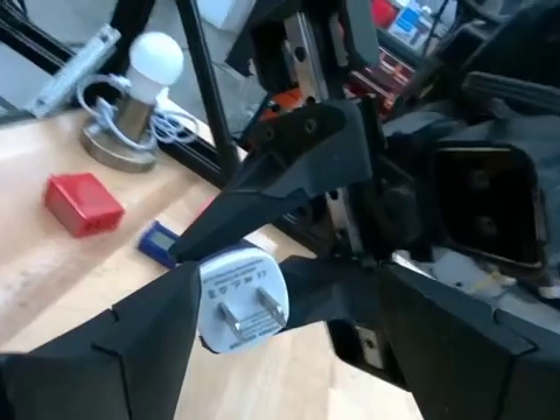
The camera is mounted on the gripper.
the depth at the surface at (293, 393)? about 32.0 centimetres
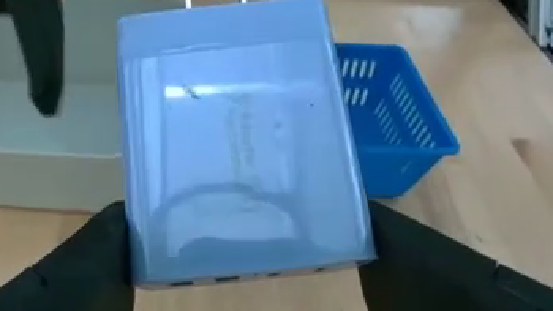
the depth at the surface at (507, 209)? about 37.5 centimetres
